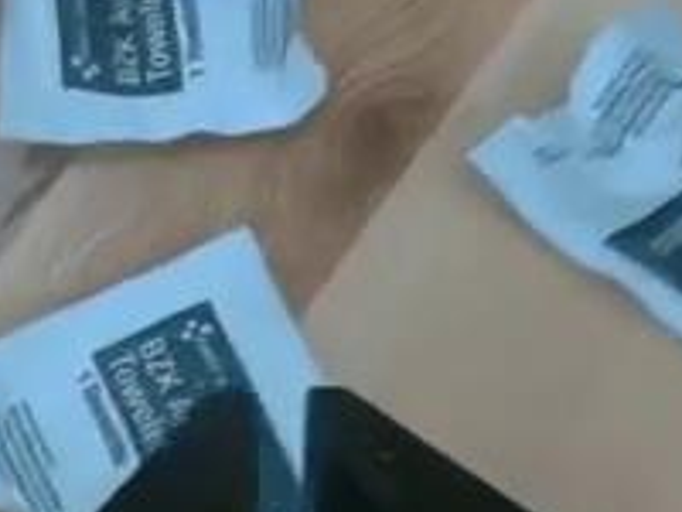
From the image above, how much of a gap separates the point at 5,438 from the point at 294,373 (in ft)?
0.146

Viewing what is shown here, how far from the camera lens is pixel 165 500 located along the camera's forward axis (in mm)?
78

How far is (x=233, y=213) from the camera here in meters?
0.173

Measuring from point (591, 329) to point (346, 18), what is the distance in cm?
6.2

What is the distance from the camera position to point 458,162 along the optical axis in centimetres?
17.9

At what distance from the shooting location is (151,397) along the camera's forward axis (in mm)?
164

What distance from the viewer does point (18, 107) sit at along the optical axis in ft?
0.542

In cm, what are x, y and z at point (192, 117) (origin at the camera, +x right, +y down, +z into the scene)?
(-2.3, -2.1, 16.8)

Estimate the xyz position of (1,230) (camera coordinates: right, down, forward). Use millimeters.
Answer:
(-53, -4, 166)

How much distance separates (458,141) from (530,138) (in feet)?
0.036

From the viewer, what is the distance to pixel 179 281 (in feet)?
0.542

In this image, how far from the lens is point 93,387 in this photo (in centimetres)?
16.3

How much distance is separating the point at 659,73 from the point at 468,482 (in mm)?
111

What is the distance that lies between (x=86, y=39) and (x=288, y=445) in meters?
0.069

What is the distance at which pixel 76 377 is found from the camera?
16.3 cm

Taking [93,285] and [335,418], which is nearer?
[335,418]

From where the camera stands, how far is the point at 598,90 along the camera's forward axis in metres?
0.179

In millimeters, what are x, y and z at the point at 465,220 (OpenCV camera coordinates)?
(19, -6, 178)

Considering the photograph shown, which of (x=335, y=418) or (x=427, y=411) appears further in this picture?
(x=427, y=411)

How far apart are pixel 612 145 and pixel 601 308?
26 millimetres
